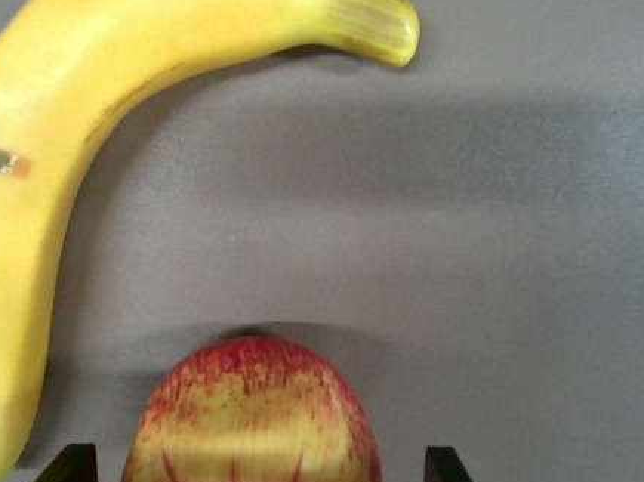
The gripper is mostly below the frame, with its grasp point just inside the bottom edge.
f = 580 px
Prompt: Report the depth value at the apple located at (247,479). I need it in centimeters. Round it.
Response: 13 cm

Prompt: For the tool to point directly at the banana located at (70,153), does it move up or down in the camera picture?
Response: up

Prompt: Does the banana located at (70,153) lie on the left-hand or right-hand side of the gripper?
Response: left

